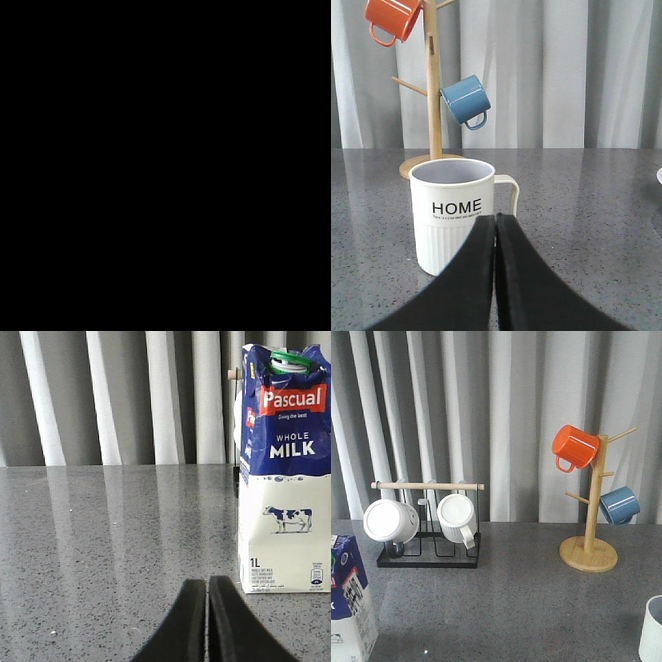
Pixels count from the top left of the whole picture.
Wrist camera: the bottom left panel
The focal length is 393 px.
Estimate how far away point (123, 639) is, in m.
0.292
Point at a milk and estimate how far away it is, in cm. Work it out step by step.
Location: (287, 475)
Edge pixels: (285, 353), (289, 592)
Apparent size = sqrt((289 - 285)^2 + (592 - 353)^2) = 239 px
Real size ≈ 19.0 cm
Depth = focal length * real size / apparent size = 393 * 19.0 / 239 = 31.2 cm
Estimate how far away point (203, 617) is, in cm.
9.1
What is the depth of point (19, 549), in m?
0.438
